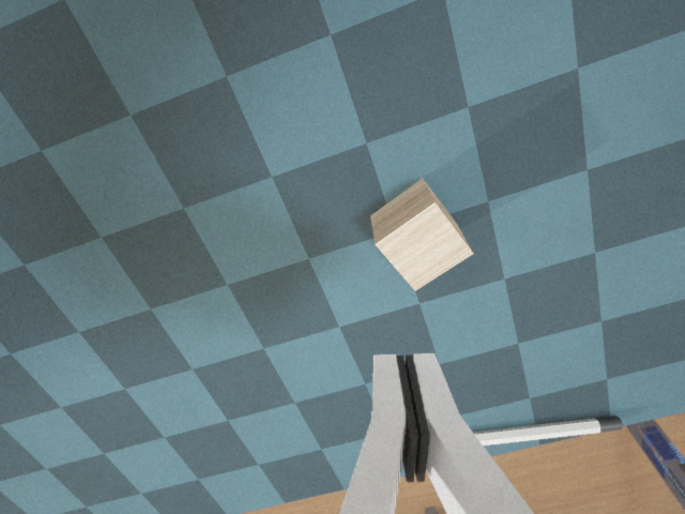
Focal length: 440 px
the pencil near <549, 431>/the cube near <419, 236> closer to camera: the cube
est. distance the cube near <419, 236> to the surface at <254, 48>: 10.6 cm
depth of the surface at <254, 48>: 18.7 cm
